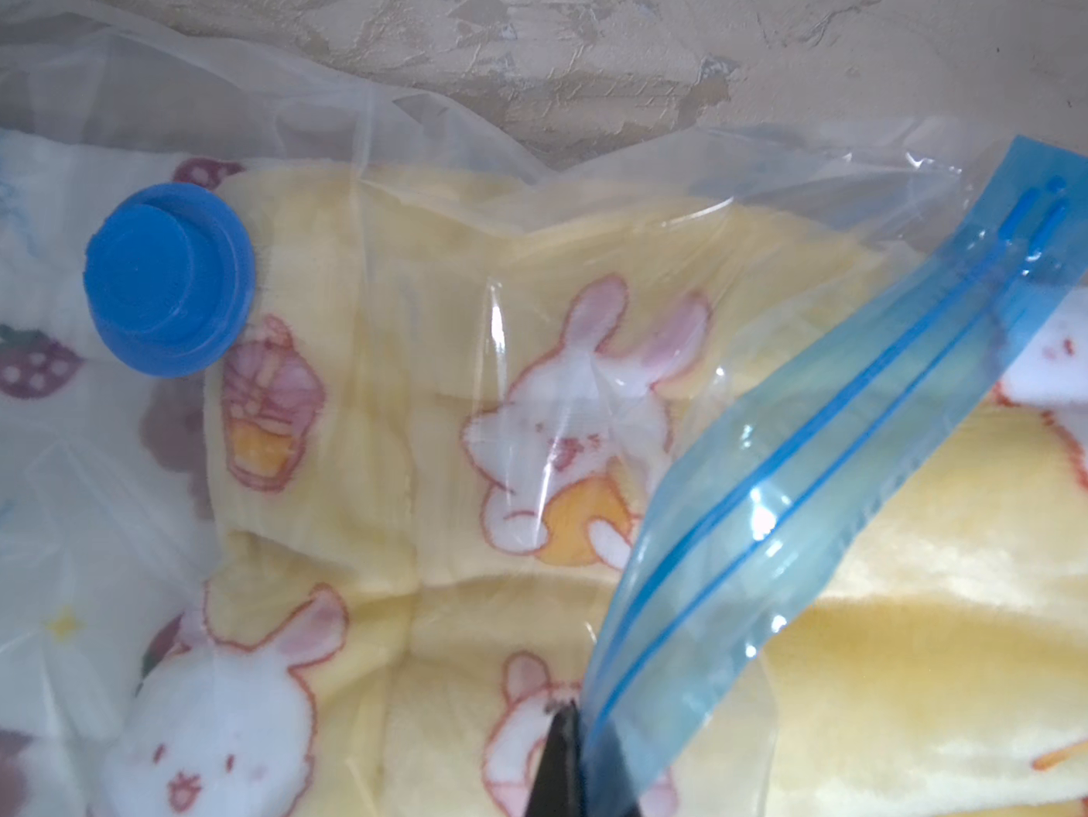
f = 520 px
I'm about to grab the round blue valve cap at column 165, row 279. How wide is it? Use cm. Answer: 6.2 cm
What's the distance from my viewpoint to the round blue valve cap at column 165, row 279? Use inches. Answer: 6.8 in
